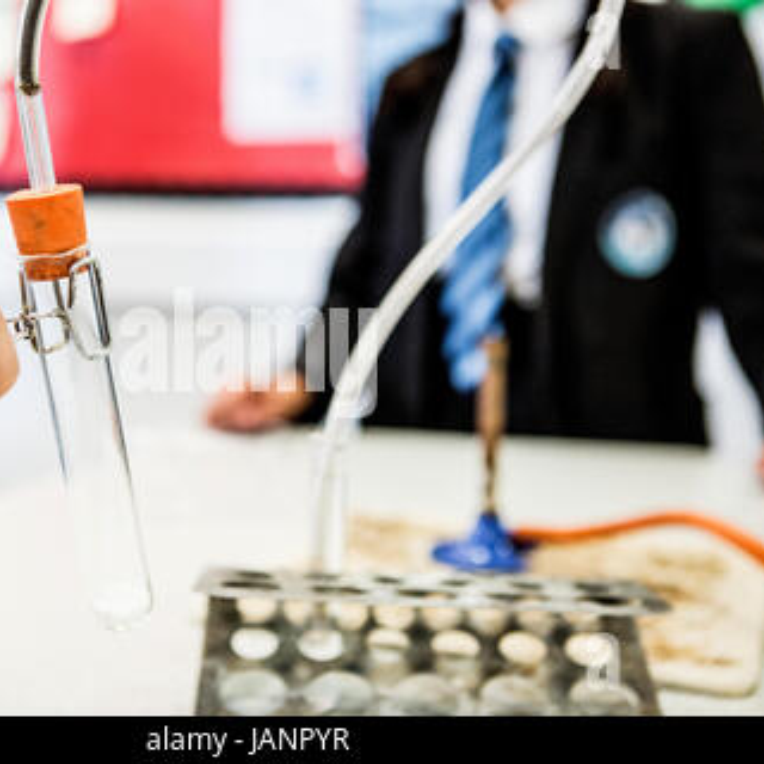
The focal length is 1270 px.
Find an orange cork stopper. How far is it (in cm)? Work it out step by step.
Location: (48, 230)
Edge pixels: (48, 280), (51, 189)
Size in the image = sqrt((51 - 48)^2 + (280 - 189)^2) = 91 px
True size ≈ 3.0 cm
Depth = focal length * true size / size in the image = 1270 * 3.0 / 91 = 41.9 cm
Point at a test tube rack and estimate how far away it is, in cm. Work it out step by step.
Location: (421, 645)
Edge pixels: (206, 641), (641, 650)
Size in the image = sqrt((641 - 206)^2 + (650 - 641)^2) = 435 px
True size ≈ 17.7 cm
Depth = focal length * true size / size in the image = 1270 * 17.7 / 435 = 51.7 cm
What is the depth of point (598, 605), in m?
0.519
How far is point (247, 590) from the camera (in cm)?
52.6
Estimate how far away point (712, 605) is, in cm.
62.5
